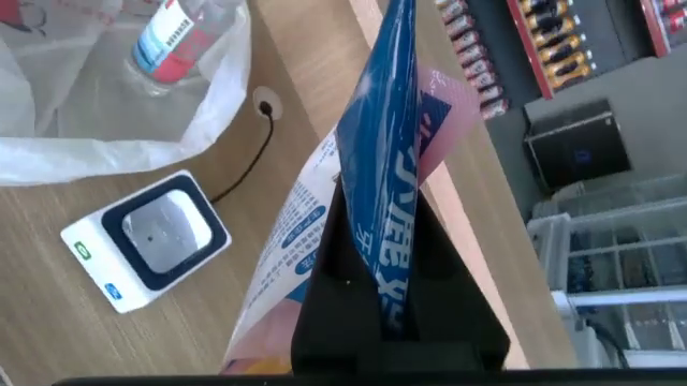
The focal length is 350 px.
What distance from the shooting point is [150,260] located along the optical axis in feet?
1.062

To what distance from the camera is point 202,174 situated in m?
0.404

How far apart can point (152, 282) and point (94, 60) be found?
0.680 feet

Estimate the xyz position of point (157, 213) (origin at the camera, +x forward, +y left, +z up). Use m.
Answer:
(0.337, 0.177, -0.022)

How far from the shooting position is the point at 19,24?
0.277 m

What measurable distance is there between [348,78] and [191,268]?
320mm

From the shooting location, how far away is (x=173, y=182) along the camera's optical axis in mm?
344

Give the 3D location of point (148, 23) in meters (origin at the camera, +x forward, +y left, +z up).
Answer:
(0.334, 0.185, 0.162)

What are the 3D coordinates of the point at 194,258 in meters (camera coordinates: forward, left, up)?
(0.351, 0.147, -0.068)

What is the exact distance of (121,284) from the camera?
0.987 feet

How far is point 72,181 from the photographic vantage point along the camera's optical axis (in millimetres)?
314

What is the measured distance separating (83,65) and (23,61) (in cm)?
4.3

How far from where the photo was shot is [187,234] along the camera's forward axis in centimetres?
35.4

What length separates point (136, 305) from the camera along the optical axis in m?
0.307

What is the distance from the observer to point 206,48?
350 millimetres
